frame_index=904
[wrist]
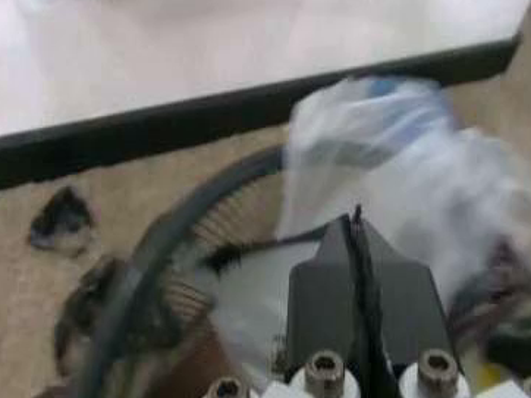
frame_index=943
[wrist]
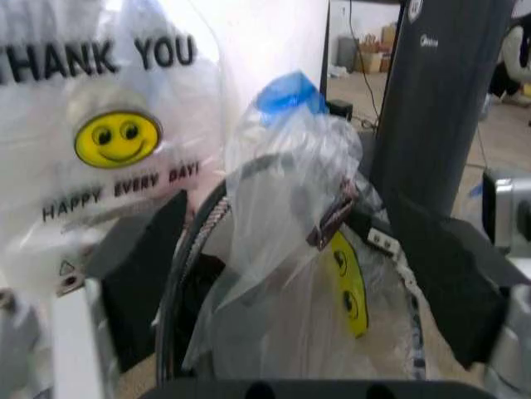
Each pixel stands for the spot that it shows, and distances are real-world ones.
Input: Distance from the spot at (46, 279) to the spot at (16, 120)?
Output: Around 16.2 cm.
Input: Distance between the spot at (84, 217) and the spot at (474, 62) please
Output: About 77.0 cm, straight-line.
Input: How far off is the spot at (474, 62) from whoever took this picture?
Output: The spot at (474, 62) sits about 57.4 cm away.
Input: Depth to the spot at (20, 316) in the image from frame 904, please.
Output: Close to 44.5 cm.
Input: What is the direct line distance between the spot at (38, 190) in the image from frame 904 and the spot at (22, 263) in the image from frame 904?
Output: About 6.5 cm.
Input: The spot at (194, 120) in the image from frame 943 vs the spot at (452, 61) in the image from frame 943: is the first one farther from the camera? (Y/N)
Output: N
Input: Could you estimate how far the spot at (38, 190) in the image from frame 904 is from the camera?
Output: It's roughly 50.8 cm from the lens.
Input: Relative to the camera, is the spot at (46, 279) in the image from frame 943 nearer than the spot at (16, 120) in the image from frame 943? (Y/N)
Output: N
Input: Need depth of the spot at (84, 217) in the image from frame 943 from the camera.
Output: Roughly 38.4 cm.
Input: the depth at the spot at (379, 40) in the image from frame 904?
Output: The camera is 59.1 cm from the spot at (379, 40) in the image from frame 904.
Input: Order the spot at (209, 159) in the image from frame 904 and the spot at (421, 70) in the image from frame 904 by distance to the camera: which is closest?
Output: The spot at (209, 159) in the image from frame 904.
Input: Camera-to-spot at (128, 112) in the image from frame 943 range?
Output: The depth is 38.0 cm.
